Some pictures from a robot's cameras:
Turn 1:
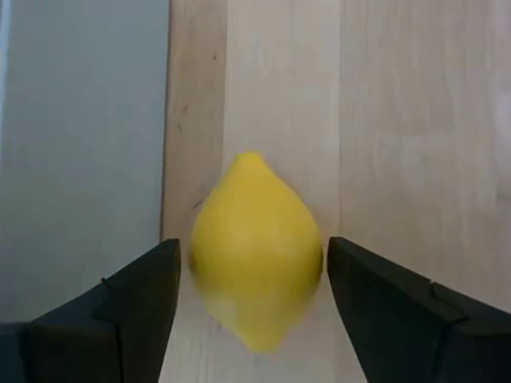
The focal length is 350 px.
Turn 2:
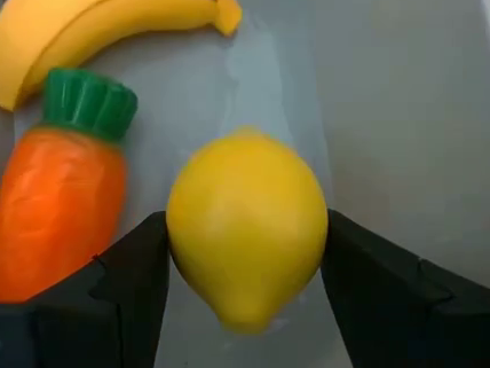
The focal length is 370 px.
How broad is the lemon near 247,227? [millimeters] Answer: 41 mm
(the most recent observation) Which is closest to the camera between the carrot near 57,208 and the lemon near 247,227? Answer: the lemon
